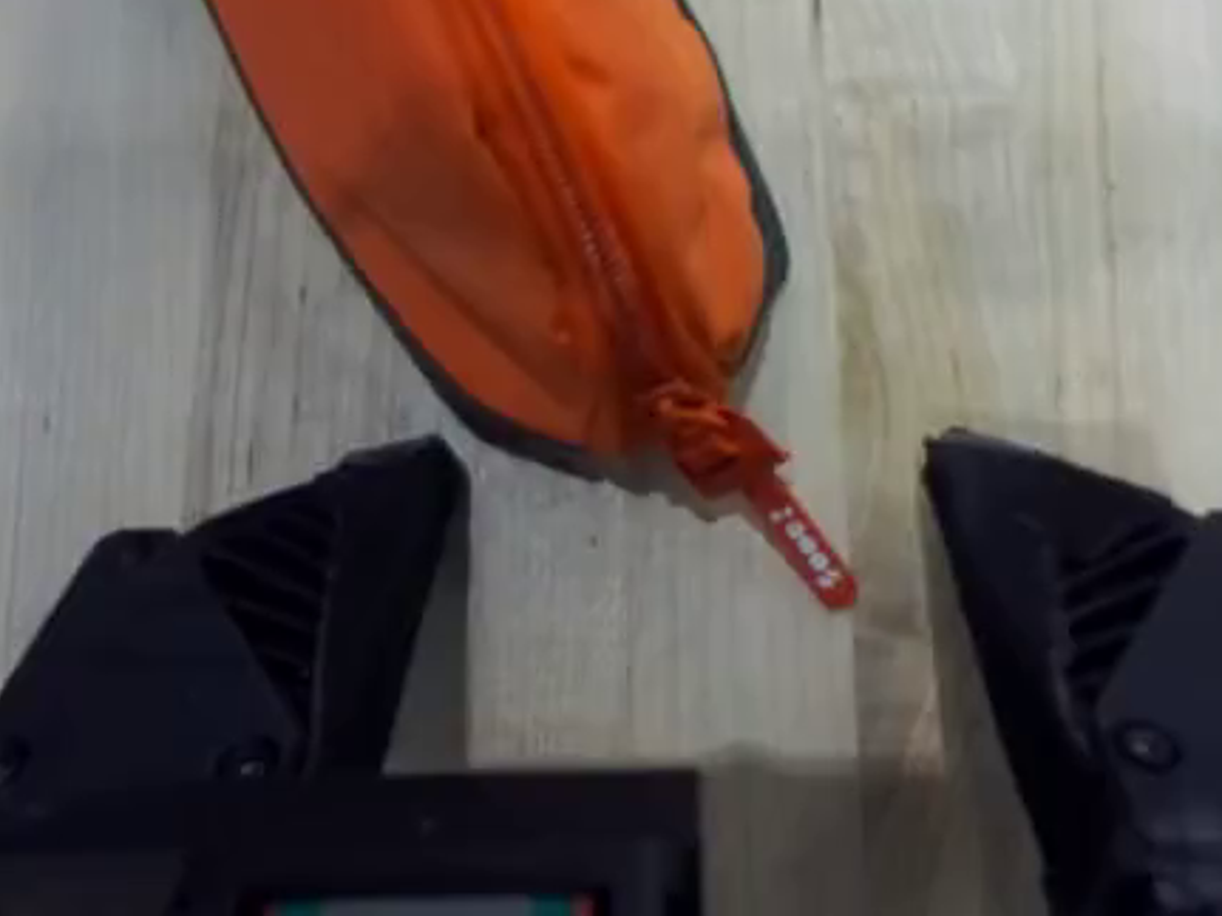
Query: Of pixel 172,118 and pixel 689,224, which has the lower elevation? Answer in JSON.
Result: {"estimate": "pixel 172,118"}
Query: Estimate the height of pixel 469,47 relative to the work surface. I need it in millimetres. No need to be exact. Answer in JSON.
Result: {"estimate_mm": 81}
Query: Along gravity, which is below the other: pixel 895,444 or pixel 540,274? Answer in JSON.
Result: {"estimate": "pixel 895,444"}
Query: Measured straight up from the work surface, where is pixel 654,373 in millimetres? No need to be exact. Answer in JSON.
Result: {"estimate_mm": 55}
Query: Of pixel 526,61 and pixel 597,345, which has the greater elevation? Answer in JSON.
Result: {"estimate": "pixel 526,61"}
